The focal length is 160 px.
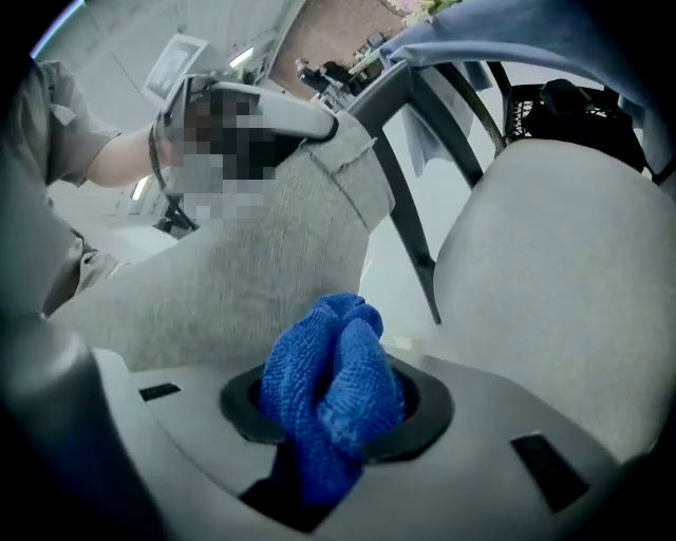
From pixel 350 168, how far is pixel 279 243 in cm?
8.1

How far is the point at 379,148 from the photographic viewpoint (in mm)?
130

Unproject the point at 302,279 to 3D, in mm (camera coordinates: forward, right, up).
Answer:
(112, -27, -10)

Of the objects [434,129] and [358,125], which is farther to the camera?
[434,129]

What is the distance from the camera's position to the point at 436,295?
19.1 centimetres

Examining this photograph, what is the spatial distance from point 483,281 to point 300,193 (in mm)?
201

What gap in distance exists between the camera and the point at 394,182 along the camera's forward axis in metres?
0.155

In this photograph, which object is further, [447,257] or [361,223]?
[447,257]

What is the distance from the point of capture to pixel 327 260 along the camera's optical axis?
0.414 feet

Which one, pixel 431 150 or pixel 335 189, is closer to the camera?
pixel 335 189

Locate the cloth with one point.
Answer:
[332,370]

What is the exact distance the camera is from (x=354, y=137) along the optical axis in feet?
0.345

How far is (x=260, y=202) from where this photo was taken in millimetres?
95

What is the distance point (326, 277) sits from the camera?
0.126 m

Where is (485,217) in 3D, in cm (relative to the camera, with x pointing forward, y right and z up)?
(15.6, 18.4, 6.1)

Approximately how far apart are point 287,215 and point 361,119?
4.26 inches

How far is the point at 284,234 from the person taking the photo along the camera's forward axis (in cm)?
10.4

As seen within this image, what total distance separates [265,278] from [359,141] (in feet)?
0.409
